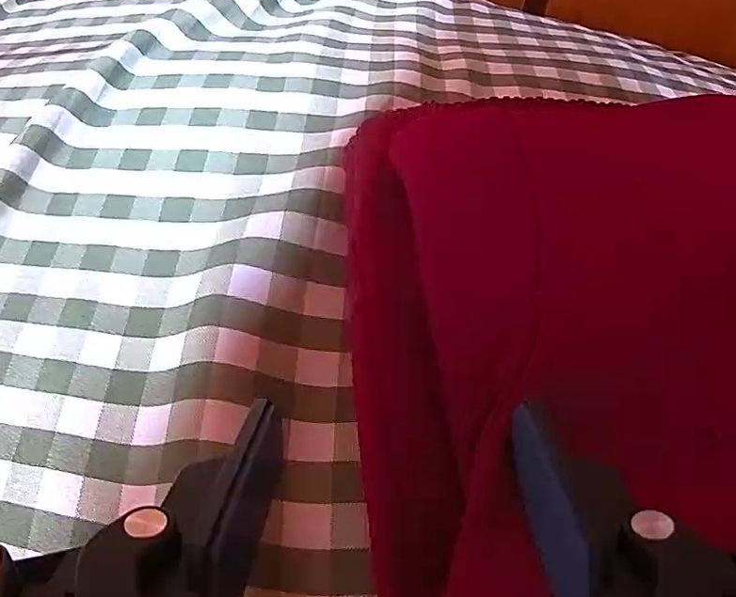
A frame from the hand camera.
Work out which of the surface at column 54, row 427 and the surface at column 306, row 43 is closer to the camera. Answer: the surface at column 54, row 427
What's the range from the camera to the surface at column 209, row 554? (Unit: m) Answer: 0.076 m
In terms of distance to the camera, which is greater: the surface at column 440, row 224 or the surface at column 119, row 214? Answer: the surface at column 119, row 214
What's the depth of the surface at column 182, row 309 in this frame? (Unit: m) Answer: 0.203 m
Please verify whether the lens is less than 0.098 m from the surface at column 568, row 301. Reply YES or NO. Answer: NO
